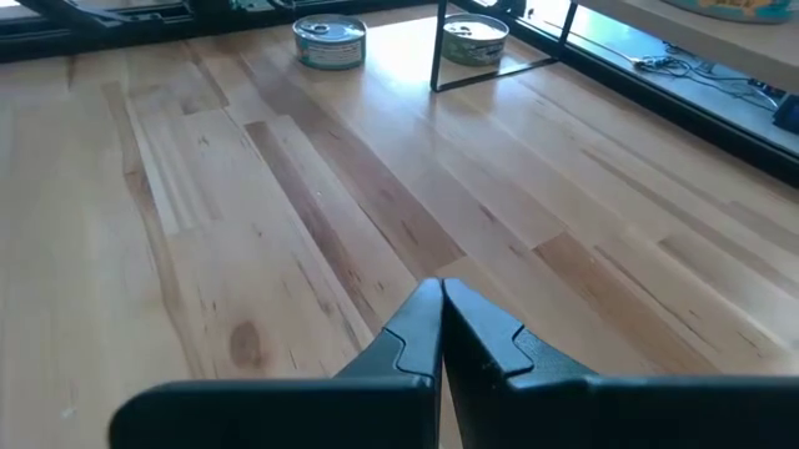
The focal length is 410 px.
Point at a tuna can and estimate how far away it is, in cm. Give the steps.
Pixel: (328, 33)
Opposite edges: (296, 41), (365, 41)
Size in the image = 365 - 296 = 69 px
Real size ≈ 7.8 cm
Depth = focal length × real size / size in the image = 410 × 7.8 / 69 = 46.3 cm
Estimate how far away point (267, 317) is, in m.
0.241
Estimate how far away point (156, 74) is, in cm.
43.5
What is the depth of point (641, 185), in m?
0.361
